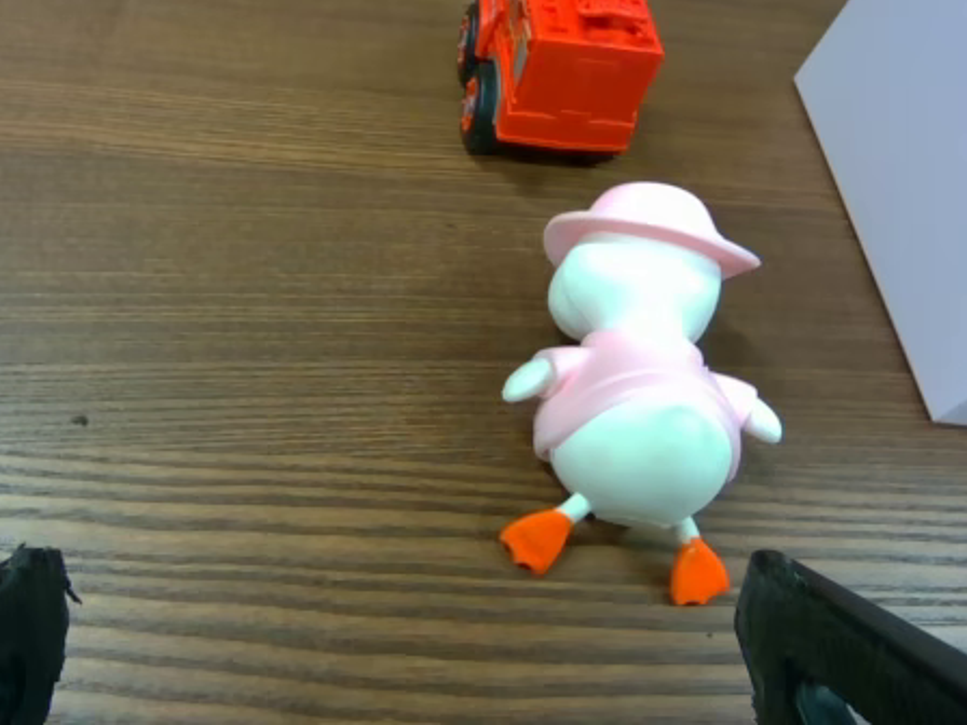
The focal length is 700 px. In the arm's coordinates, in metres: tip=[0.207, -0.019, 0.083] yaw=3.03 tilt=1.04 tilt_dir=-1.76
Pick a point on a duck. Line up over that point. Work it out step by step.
Duck: at (644, 419)
Going straight down, the gripper lands at: (352, 680)
Offset right in the image ~ 0.069 m
Offset up in the image ~ 0.056 m
Image right, in the arm's axes = (cos(yaw), sin(yaw)) = (cos(3.03), sin(3.03)) = (-0.994, 0.111)
Image up, in the arm's axes = (-sin(yaw), cos(yaw)) = (-0.111, -0.994)
Move = offset right * image right + offset up * image up = 0.069 * (-0.994, 0.111) + 0.056 * (-0.111, -0.994) = (-0.075, -0.048) m
New position = tip + move = (0.207, -0.019) + (-0.075, -0.048) = (0.132, -0.067) m
Distance to move = sqrt((-0.075)**2 + (-0.048)**2) = 0.089 m
Already lined up (within 0.02 m)? 0.089 >= 0.02, so no
